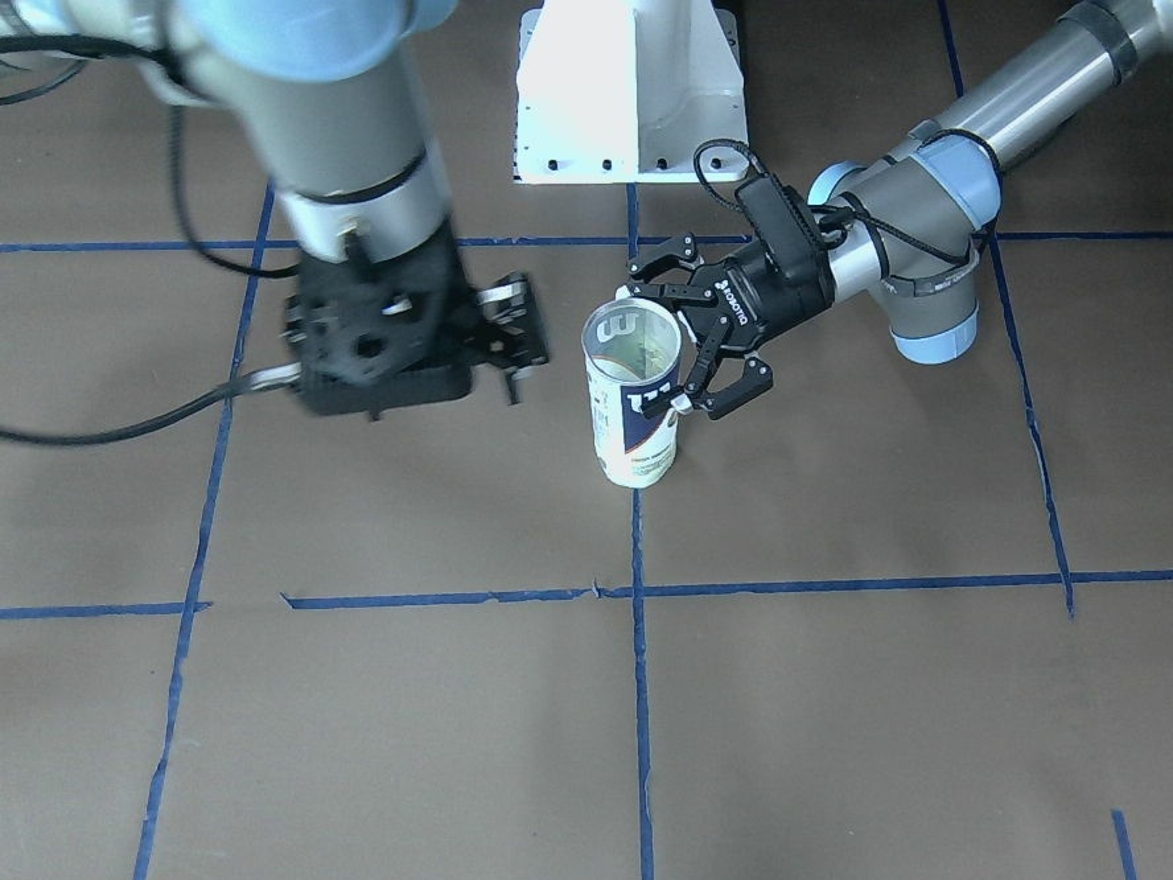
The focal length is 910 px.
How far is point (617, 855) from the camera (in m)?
0.746
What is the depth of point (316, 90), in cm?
36.2
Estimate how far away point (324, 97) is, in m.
0.365
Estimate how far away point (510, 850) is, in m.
0.744
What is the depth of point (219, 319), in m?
0.930
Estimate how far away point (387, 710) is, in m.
0.783
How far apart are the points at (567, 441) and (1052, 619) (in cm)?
48.7
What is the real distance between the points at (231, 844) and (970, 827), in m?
0.602
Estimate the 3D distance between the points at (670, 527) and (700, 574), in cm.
5.3
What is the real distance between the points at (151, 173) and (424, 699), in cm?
68.2
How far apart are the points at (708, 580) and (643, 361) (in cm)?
21.4
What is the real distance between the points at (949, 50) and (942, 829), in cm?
91.3
